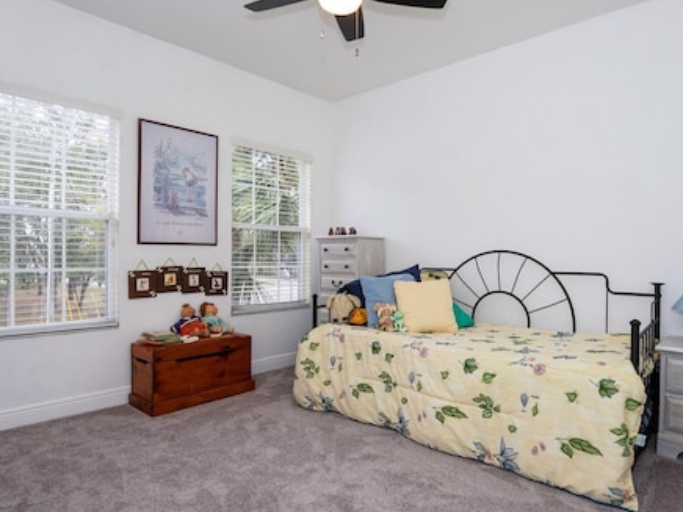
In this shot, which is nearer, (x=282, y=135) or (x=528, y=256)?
(x=528, y=256)

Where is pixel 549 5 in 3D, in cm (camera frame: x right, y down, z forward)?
(135, -162, 283)

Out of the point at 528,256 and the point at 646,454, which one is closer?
the point at 646,454

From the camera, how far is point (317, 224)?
464 cm

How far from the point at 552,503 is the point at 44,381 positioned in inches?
119

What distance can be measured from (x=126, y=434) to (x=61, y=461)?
0.38 metres

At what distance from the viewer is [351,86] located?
4.33m

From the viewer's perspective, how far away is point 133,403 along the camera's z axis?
10.8ft

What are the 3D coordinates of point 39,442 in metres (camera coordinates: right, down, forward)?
(-1.69, 1.05, 2.67)

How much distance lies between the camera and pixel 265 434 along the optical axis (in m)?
2.75

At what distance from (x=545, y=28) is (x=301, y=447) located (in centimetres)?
324

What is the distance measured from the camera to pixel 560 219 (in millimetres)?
3172

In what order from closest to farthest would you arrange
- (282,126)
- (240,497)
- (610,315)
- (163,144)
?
(240,497), (610,315), (163,144), (282,126)

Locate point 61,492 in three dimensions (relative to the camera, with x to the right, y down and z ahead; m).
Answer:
(-1.24, 1.06, 2.12)

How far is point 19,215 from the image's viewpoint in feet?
9.62

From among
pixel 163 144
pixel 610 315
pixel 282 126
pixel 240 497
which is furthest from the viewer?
pixel 282 126

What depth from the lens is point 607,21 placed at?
2.93 m

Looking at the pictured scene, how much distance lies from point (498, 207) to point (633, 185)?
0.94 m

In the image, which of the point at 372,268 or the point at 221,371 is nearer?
the point at 221,371

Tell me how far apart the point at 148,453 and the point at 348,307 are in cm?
155

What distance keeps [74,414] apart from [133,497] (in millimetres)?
1338

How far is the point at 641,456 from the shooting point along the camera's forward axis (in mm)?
2346

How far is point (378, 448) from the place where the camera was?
2.52 meters
